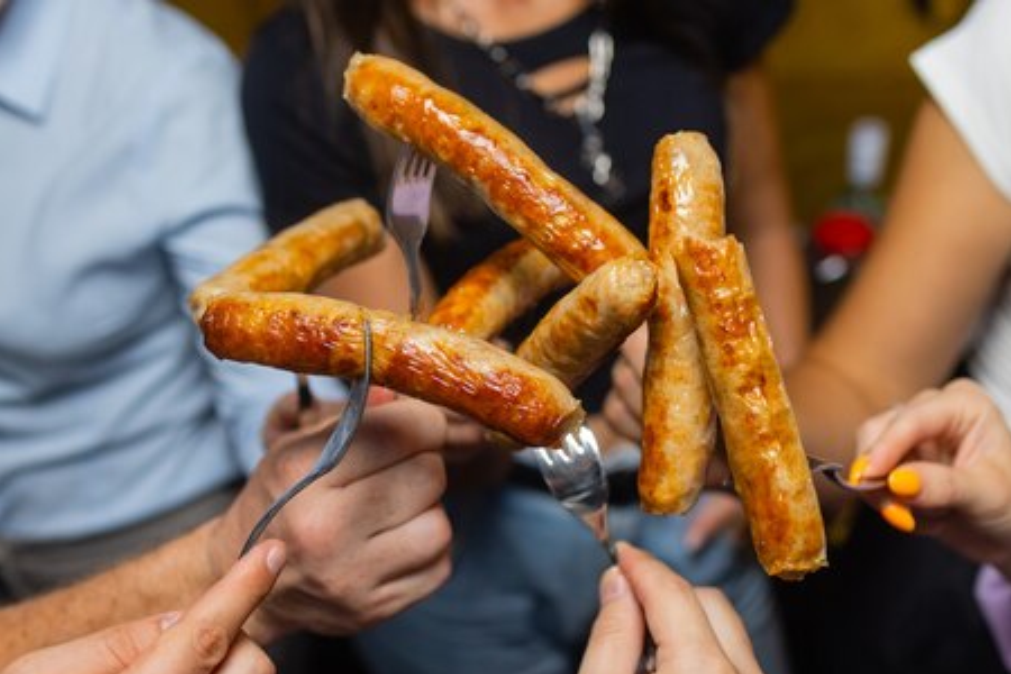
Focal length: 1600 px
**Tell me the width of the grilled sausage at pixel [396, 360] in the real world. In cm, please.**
approximately 2.6 cm

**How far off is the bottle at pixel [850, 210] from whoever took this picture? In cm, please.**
approximately 134.6 cm

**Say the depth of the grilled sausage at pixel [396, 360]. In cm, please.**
approximately 59.2 cm

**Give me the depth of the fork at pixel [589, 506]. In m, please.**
approximately 0.659 m

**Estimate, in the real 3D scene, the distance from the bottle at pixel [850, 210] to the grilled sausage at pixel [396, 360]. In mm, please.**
approximately 837 mm

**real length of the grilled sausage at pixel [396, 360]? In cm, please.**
approximately 14.3 cm

